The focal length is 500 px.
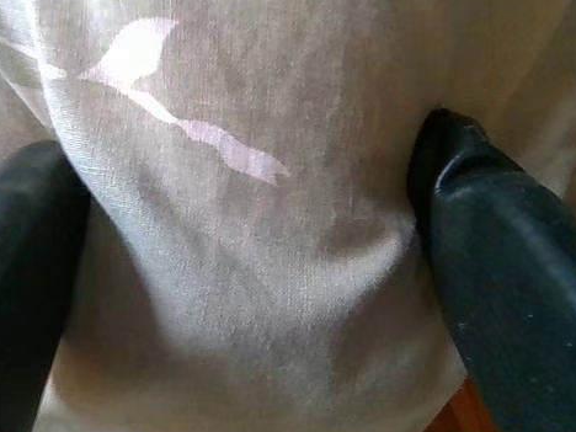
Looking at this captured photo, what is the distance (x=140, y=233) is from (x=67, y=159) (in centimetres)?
1.6

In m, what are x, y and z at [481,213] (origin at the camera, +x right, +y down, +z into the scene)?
(0.027, 0.000, 0.072)

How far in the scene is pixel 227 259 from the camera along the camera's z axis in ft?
0.255

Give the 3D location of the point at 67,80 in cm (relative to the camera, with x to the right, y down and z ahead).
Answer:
(-3.2, -1.9, 6.9)

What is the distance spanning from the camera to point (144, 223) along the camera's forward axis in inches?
2.96

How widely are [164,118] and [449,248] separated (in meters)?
0.048

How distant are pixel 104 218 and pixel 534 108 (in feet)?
0.278

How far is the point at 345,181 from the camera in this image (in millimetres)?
78

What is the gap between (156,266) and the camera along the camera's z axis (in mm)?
78

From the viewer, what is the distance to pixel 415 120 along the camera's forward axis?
8.2cm

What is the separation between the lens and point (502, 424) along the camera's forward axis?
0.071m

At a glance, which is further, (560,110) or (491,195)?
(560,110)

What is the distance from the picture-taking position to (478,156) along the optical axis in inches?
3.02

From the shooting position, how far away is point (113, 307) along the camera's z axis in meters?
0.082

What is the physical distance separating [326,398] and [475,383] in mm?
27

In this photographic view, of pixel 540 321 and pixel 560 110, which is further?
pixel 560 110

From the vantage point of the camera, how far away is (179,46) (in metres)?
0.066

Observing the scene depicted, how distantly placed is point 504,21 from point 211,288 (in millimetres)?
65

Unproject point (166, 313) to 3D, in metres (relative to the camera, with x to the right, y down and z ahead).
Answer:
(-0.020, 0.016, 0.081)

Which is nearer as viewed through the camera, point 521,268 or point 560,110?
point 521,268

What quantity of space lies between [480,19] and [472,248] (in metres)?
0.037
